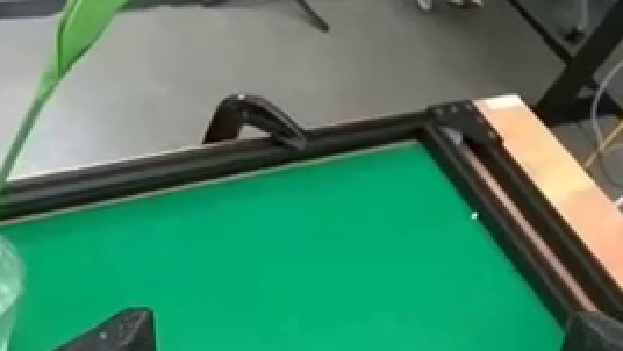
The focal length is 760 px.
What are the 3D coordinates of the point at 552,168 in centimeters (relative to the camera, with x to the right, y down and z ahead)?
(24.4, -0.6, 78.6)

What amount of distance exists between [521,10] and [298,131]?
7.923 feet

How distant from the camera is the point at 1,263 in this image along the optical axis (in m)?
0.390

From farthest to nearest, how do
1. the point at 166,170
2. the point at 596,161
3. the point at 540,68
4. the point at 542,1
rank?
the point at 542,1 > the point at 540,68 > the point at 596,161 > the point at 166,170

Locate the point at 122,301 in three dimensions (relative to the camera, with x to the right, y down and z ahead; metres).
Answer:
(-0.130, 0.086, 0.506)

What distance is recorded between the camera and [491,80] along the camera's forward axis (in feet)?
8.074

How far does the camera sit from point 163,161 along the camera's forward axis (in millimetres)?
588

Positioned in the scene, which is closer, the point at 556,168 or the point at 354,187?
the point at 354,187

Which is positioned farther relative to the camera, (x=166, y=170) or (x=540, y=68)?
(x=540, y=68)

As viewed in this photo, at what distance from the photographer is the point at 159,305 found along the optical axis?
0.515 meters

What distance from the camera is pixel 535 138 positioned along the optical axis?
816mm

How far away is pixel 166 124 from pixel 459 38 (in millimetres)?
1173

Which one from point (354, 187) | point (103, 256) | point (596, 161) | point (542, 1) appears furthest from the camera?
point (542, 1)

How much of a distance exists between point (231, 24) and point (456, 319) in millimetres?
1722

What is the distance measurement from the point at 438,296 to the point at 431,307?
1.5 cm

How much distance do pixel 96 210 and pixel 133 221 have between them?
0.028 meters

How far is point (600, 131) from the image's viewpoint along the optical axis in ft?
8.022

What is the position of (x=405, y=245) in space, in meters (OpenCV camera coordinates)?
(0.078, 0.060, 0.640)

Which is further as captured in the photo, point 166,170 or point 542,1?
point 542,1

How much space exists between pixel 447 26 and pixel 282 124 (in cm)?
206.7

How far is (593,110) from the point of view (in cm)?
244.0

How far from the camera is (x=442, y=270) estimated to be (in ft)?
2.086

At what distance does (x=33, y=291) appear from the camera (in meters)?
0.487
